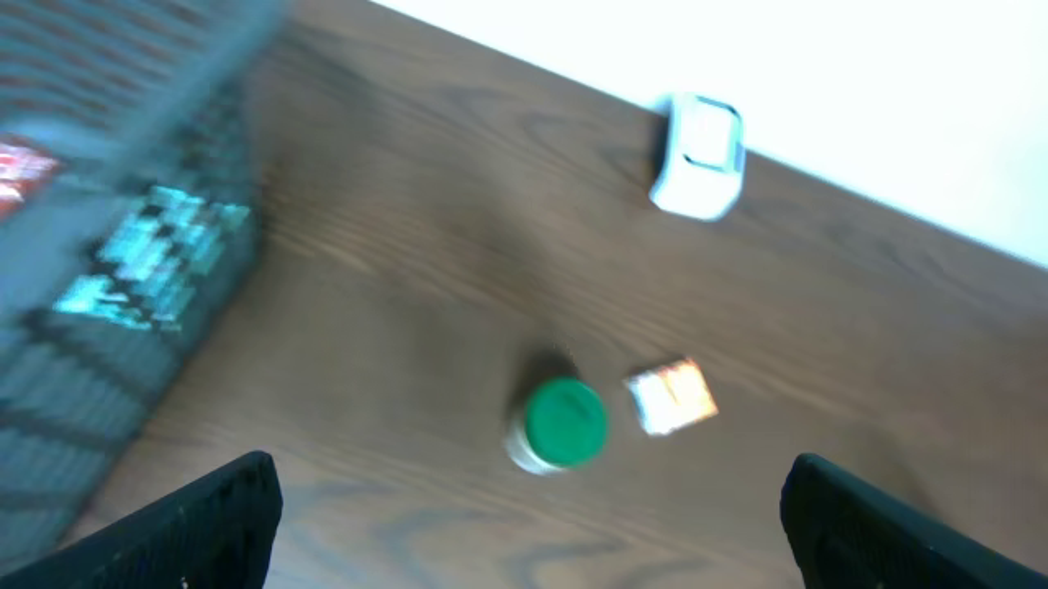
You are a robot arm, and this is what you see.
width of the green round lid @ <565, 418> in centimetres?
That'd be about 6.7 cm.
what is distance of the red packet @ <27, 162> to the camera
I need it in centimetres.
The camera is 42.4 cm from the red packet @ <27, 162>.
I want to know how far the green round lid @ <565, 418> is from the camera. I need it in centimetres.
Around 42.0 cm.
